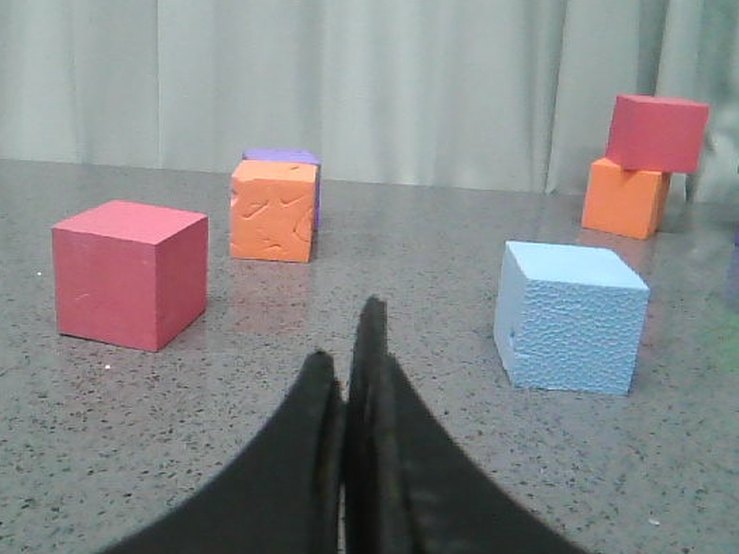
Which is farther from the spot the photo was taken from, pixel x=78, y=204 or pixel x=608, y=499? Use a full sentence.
Depth comparison of pixel x=78, y=204 and pixel x=608, y=499: the farther is pixel x=78, y=204.
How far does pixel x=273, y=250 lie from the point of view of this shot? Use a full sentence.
Seen from the camera, pixel x=273, y=250 lies at a depth of 510 mm.
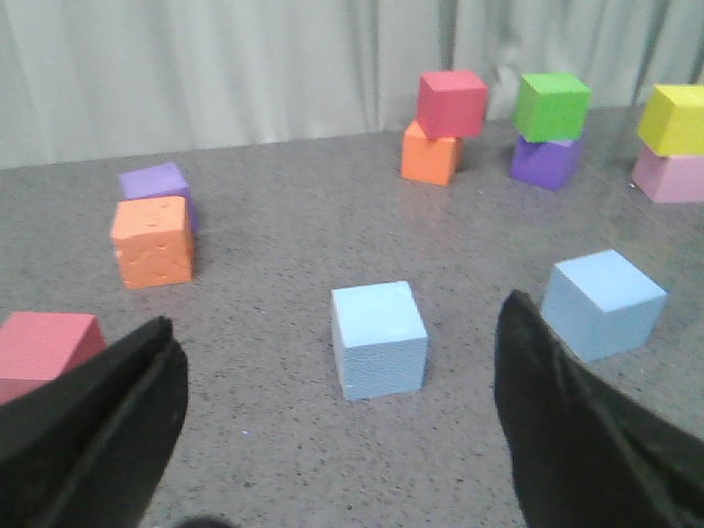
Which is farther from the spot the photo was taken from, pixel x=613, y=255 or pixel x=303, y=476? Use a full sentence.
Depth comparison of pixel x=613, y=255 and pixel x=303, y=476: the farther is pixel x=613, y=255.
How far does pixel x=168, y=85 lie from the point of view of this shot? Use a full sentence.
Seen from the camera, pixel x=168, y=85 lies at a depth of 696 mm.
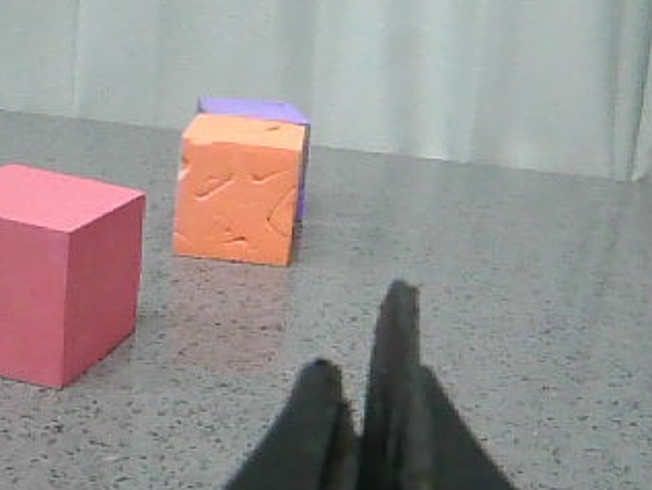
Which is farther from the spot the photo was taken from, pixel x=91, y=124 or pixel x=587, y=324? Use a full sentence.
Depth comparison of pixel x=91, y=124 and pixel x=587, y=324: the farther is pixel x=91, y=124.
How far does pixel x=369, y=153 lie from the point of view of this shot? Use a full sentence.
Seen from the camera, pixel x=369, y=153 lies at a depth of 790 mm.
